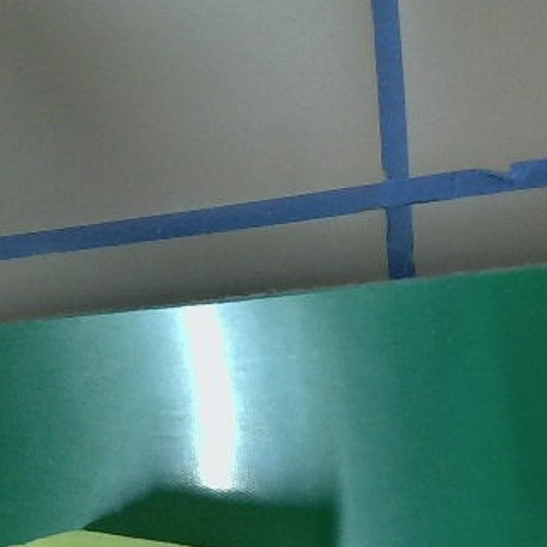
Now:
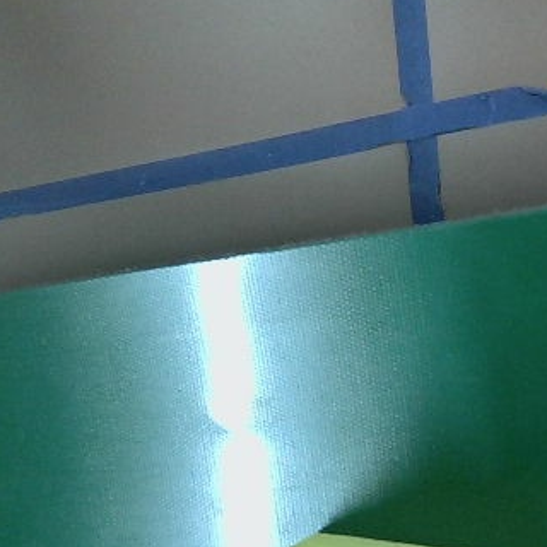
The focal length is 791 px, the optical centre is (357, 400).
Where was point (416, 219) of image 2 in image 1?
[390, 273]
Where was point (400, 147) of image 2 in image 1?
[380, 213]
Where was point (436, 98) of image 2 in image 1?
[412, 174]
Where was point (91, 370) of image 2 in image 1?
[113, 387]
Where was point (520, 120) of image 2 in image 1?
[479, 196]
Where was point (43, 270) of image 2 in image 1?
[65, 301]
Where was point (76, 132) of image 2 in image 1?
[102, 184]
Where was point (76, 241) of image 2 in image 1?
[96, 277]
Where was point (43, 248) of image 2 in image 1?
[66, 282]
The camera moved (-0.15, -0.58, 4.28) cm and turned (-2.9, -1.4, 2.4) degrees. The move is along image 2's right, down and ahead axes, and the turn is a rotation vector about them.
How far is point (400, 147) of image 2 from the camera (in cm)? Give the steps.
Same point in image 1: (380, 213)
Lens distortion: small
Without the rotation = (380, 213) rotated by (2.9, 1.4, -2.4) degrees = (391, 169)
Parallax in y = 169 - 147 = 22 px
Pixels from centre = 169 - 400 = -231 px
Depth = (focal length * move down - pixels from centre * move ahead) / parallax = (791 * (-0.58) - (-231) * 4.28) / 22 = (-458.78 - (-988.68)) / 22 = 529.9 / 22 = 24.1 cm
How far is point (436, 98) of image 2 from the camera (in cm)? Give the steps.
Same point in image 1: (412, 174)
Lens distortion: small
Without the rotation = (412, 174) rotated by (2.9, 1.4, -2.4) degrees = (422, 127)
Parallax in y = 127 - 98 = 29 px
Pixels from centre = 127 - 400 = -273 px
Depth = (focal length * move down - pixels from centre * move ahead) / parallax = (791 * (-0.58) - (-273) * 4.28) / 29 = (-458.78 - (-1168.44)) / 29 = 709.66 / 29 = 24.5 cm
